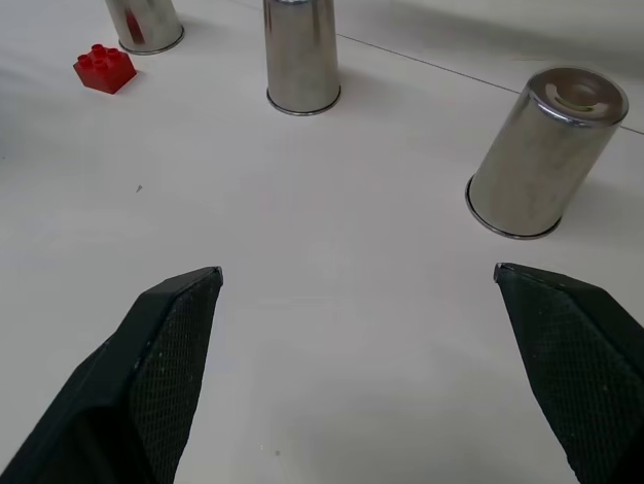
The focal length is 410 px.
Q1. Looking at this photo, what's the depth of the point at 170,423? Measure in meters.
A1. 0.069 m

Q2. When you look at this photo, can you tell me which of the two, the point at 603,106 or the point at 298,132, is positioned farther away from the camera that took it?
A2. the point at 298,132

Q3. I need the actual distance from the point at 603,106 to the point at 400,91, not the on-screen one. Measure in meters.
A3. 0.156 m

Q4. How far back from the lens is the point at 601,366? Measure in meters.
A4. 0.066 m

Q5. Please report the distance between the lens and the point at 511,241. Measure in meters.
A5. 0.244 m

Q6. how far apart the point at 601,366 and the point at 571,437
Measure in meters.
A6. 0.016 m

